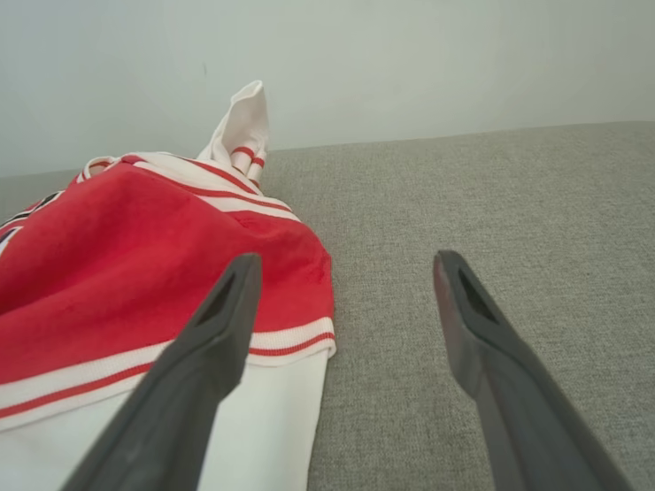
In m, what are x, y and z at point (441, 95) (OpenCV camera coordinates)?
(0.128, -0.167, 0.472)

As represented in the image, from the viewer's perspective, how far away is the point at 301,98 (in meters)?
0.481

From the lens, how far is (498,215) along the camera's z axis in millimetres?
246

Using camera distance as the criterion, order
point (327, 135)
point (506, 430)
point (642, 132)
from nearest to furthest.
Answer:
point (506, 430) → point (642, 132) → point (327, 135)

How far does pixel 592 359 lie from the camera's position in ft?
0.555

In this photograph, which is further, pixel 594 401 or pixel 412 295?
pixel 412 295

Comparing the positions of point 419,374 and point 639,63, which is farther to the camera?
point 639,63

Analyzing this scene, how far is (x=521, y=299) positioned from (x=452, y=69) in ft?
1.115

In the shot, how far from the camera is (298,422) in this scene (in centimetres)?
16.3

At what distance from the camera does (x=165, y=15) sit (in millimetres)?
435

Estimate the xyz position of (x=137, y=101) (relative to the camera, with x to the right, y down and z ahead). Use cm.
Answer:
(-21.1, -16.1, 49.2)

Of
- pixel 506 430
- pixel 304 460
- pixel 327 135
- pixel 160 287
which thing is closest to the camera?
pixel 506 430

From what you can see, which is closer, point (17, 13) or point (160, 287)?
point (160, 287)

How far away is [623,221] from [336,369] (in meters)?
0.184

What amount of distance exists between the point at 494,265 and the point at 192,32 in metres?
0.393

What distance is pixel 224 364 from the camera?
0.082m

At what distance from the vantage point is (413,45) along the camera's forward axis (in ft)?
1.445

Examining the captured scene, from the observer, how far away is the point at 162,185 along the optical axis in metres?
0.187

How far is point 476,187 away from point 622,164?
0.113 meters

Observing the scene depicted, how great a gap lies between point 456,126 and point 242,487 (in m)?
0.443

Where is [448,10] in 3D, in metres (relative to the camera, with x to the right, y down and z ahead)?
(0.122, -0.238, 0.418)

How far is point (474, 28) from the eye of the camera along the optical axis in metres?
0.427
